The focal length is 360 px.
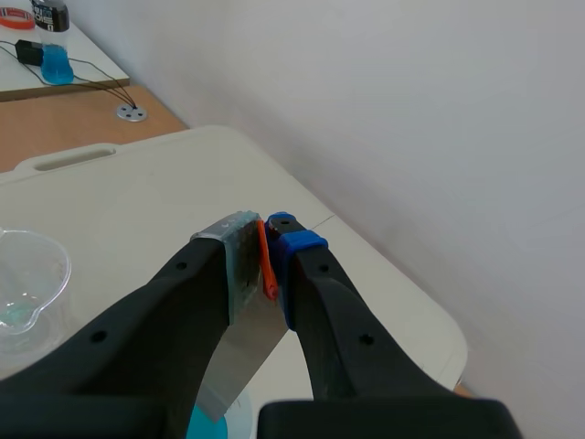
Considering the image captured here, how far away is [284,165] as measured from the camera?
2.661 ft

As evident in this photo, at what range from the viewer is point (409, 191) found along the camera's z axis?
2.126ft

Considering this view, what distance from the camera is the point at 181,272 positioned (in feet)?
0.285

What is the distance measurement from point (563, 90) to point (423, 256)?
345 mm

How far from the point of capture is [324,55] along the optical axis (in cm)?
64.5

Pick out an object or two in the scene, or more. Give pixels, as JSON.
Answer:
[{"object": "orange handle", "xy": [266, 261]}]

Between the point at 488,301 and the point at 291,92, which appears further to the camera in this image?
the point at 291,92

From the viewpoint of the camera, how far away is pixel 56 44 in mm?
846

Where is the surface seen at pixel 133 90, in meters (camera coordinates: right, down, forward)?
(-0.467, -0.361, 1.008)

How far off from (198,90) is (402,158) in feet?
1.785

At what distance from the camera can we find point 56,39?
2.740 ft

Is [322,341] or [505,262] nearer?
[322,341]

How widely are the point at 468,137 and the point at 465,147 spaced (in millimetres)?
17

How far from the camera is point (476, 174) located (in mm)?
565

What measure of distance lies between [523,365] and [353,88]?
1.938 feet

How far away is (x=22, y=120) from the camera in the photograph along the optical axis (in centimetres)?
79.4

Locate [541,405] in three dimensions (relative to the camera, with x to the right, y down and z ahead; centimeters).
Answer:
(45.2, 35.0, 65.4)

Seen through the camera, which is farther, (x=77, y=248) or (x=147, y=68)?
(x=147, y=68)
